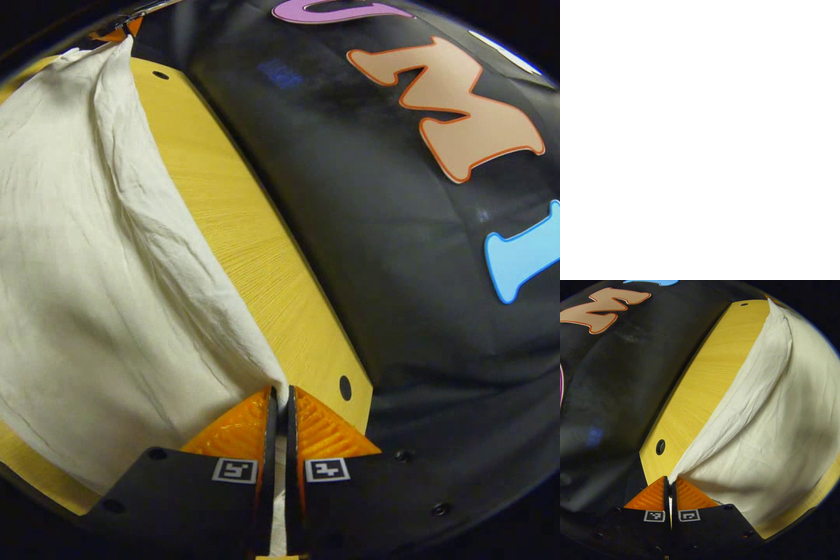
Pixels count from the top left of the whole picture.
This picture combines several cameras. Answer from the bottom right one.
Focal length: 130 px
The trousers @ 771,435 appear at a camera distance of 155 millimetres.
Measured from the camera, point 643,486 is 421 millimetres away.
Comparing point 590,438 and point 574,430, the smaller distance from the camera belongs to point 574,430.
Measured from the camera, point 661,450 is 360 millimetres away.
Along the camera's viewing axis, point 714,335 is 375 millimetres out.
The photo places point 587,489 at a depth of 260 millimetres.
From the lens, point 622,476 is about 382 millimetres away.
